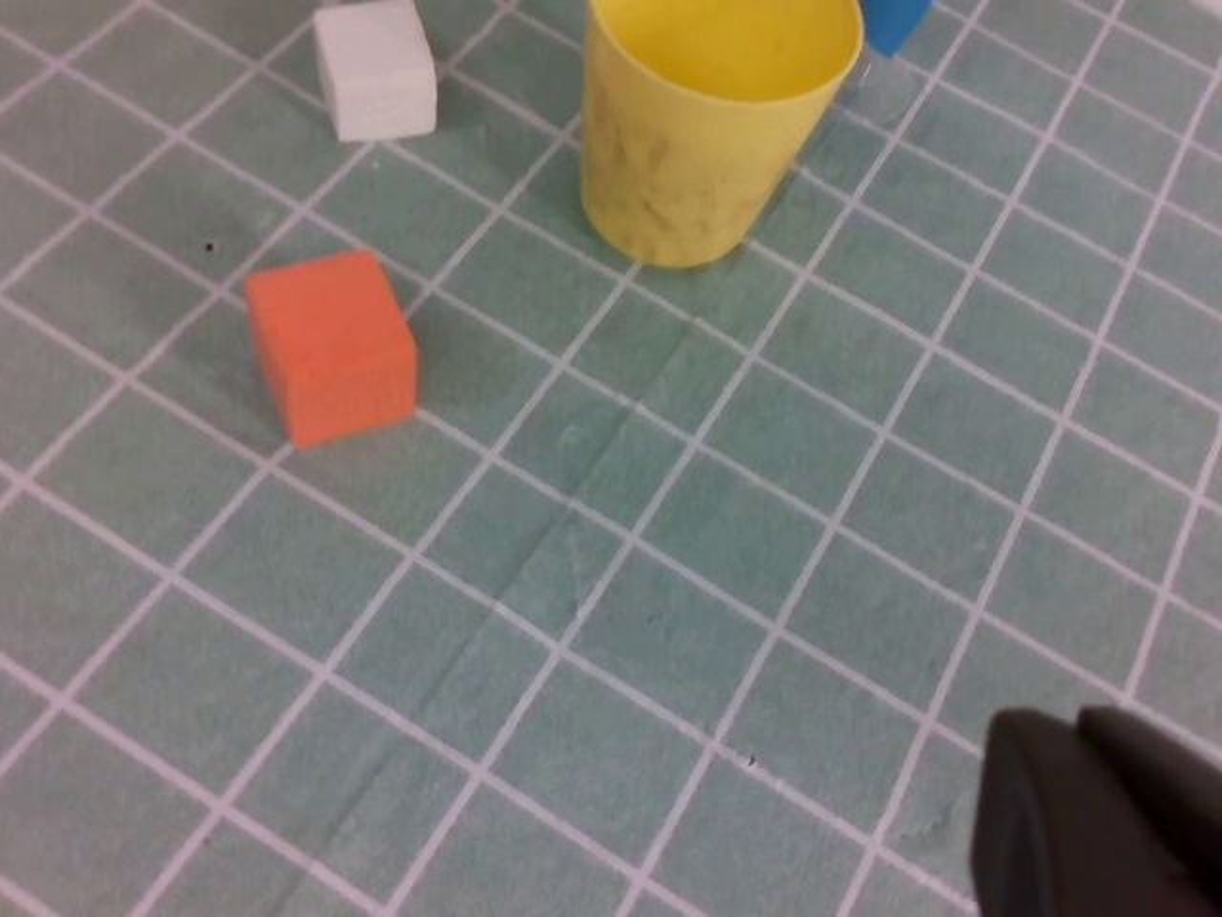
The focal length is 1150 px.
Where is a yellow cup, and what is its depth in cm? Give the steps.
Pixel: (711, 125)
Endpoints: (583, 134), (810, 134)
Span in the image = 810 − 583 = 227 px
True span ≈ 6.8 cm
Distance from the camera = focal length × true span ÷ span in the image = 1150 × 6.8 ÷ 227 = 34.4 cm
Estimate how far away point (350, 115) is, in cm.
37.7
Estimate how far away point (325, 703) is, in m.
0.301
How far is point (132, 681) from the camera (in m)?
0.295
